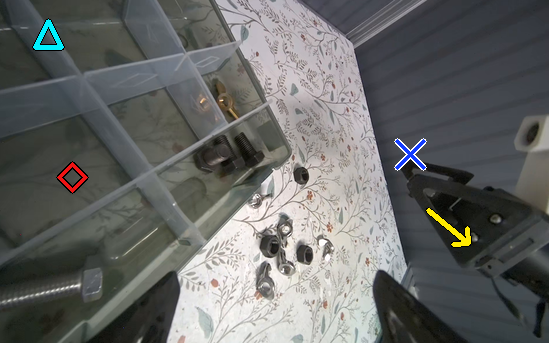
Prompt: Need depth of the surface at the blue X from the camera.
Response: 59.6 cm, roughly.

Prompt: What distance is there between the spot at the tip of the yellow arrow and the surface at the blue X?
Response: Somewhere around 52.1 cm.

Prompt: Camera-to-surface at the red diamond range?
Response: The surface at the red diamond sits about 14.2 cm away.

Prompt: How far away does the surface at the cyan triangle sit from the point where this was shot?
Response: Approximately 10.5 cm.

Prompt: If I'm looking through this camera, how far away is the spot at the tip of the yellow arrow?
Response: The spot at the tip of the yellow arrow sits about 15.6 cm away.

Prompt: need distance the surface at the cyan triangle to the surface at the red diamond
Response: Estimated: 8.6 cm.

